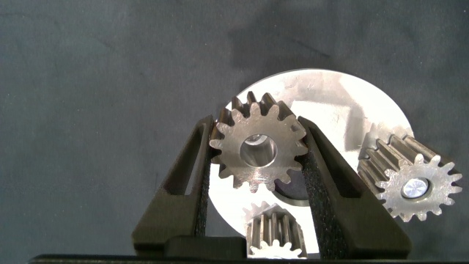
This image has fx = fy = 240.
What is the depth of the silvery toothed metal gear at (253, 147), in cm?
10.7
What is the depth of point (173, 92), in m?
0.155
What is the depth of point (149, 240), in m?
0.064
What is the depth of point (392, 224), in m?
0.067
